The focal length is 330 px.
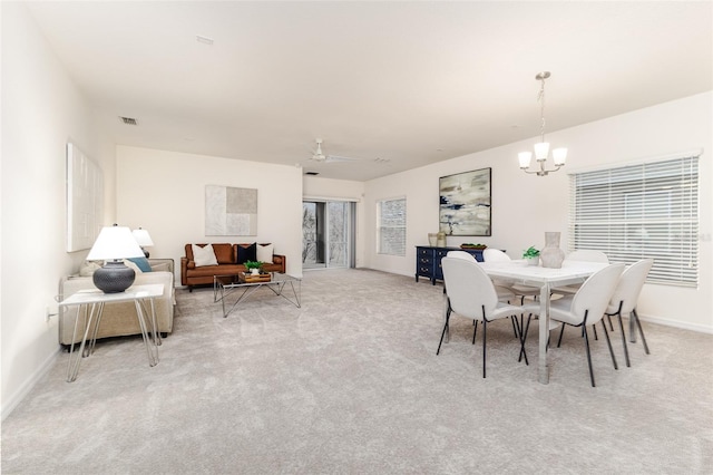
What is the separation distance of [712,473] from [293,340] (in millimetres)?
2767

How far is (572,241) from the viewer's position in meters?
4.68

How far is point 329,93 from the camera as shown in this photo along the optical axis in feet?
11.3

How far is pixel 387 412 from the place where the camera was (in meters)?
1.91

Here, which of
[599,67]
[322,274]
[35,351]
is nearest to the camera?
[35,351]

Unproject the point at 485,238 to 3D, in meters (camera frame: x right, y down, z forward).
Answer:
(2.34, 0.01, 5.93)

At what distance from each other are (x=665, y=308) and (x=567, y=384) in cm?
262

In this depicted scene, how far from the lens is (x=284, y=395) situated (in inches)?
82.8

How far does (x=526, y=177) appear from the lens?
5.19 metres

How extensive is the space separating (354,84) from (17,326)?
3.20m

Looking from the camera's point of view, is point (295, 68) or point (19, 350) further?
point (295, 68)

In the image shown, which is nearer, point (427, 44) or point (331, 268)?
point (427, 44)

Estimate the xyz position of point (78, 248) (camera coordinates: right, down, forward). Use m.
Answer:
(-2.78, 0.11, 3.26)

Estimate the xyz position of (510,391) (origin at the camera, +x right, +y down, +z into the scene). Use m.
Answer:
(1.02, 1.02, 2.17)

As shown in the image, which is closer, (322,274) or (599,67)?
(599,67)

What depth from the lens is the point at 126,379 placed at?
231 centimetres

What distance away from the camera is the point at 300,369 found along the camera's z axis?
2.50m

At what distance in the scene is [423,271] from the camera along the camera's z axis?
674cm

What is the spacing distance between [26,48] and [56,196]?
1101 mm

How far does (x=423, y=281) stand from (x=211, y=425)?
562cm

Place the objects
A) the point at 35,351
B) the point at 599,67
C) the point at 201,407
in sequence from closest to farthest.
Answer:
the point at 201,407 < the point at 35,351 < the point at 599,67

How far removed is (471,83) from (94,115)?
14.7ft

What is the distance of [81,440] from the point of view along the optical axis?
5.34ft
